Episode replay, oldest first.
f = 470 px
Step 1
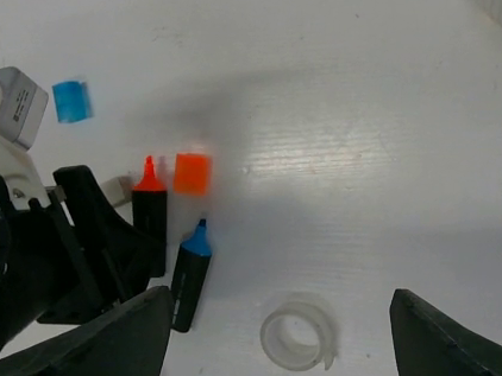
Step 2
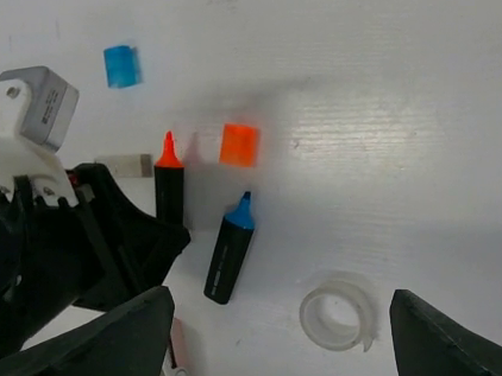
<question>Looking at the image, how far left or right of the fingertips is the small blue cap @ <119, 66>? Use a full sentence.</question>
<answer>The lateral offset of the small blue cap @ <119, 66> from the gripper fingertips is 14.5 cm to the left.</answer>
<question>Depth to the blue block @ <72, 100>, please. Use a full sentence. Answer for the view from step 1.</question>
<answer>The blue block @ <72, 100> lies at roughly 39.0 cm from the camera.</answer>
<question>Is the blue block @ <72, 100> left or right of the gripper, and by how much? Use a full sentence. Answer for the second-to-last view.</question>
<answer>To be in line with the blue block @ <72, 100>, the fingertips should slide 18.6 cm to the left.</answer>
